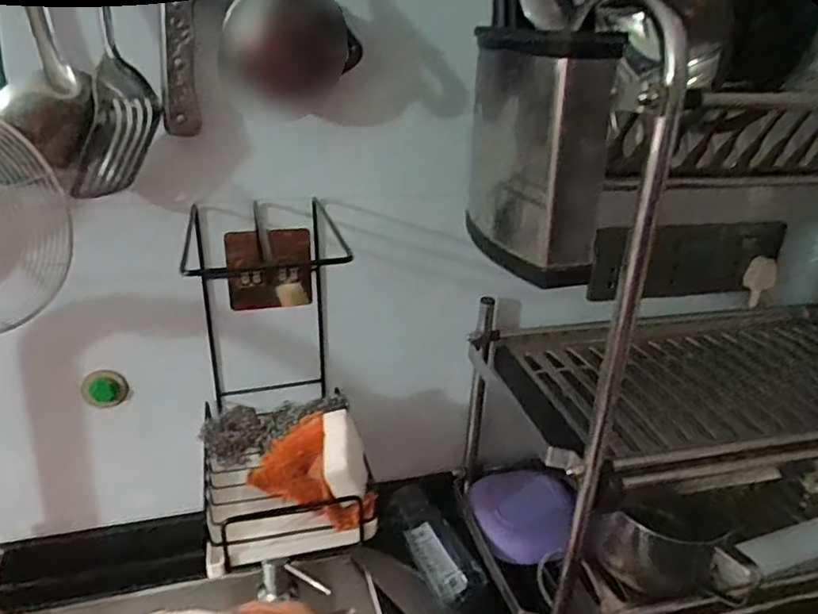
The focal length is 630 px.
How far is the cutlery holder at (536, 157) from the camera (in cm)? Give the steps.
Endpoints: (555, 32), (540, 288)
Real size ≈ 17.9 cm
Size in pixels = √((555 - 540)² + (288 - 32)²) = 256 px
Depth = focal length × real size / size in pixels = 630 × 17.9 / 256 = 44.1 cm
